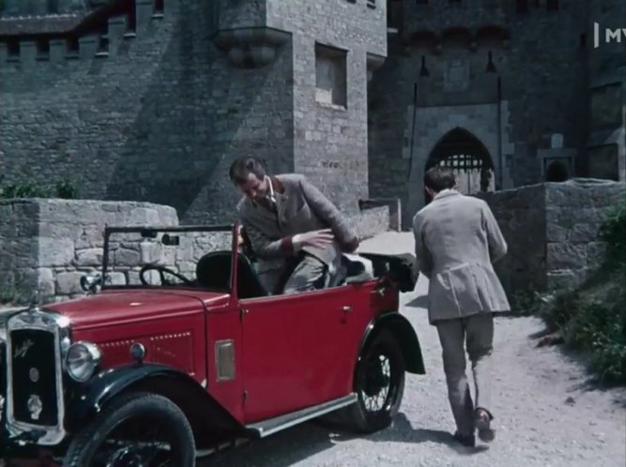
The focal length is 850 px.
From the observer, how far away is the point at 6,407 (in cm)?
416

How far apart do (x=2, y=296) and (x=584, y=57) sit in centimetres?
1719

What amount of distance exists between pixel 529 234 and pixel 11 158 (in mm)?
14315

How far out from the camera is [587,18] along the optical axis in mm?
21703

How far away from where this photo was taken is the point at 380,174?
2303cm

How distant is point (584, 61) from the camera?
72.1ft

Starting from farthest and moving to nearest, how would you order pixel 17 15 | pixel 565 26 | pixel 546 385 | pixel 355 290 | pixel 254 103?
1. pixel 17 15
2. pixel 565 26
3. pixel 254 103
4. pixel 546 385
5. pixel 355 290

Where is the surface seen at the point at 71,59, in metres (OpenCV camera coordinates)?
(-5.52, -3.98, 19.44)

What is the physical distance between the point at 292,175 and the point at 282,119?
1236 centimetres

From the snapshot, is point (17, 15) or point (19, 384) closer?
point (19, 384)

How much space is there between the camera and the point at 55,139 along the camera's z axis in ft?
64.3

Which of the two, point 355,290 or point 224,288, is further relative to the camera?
point 355,290

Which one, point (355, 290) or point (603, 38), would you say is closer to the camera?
point (355, 290)

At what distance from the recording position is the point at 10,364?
412 centimetres

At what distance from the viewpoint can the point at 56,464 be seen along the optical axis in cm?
384

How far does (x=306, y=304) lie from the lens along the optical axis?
4984 millimetres

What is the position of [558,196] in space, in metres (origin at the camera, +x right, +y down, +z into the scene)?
(2.56, -0.39, 8.84)

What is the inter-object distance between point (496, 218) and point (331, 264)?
15.7 ft

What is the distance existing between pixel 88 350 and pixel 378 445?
2.21 meters

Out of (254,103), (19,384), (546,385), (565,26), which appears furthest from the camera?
(565,26)

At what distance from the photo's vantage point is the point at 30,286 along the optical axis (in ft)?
32.2

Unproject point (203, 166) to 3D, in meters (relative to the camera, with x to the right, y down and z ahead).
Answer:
(-2.37, -1.45, 18.31)

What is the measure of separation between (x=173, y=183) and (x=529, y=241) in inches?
428
